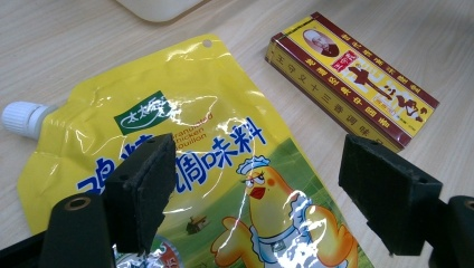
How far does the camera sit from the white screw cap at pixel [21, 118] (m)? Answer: Looks like 0.133 meters.
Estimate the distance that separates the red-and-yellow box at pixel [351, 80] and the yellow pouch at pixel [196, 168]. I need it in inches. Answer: The distance is about 5.0 inches.
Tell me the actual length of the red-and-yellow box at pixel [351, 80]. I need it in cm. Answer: About 11.9 centimeters.
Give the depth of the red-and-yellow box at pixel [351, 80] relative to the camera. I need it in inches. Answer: Approximately 6.8 inches.
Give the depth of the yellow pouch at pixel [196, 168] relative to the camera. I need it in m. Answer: I'd estimate 0.134 meters.
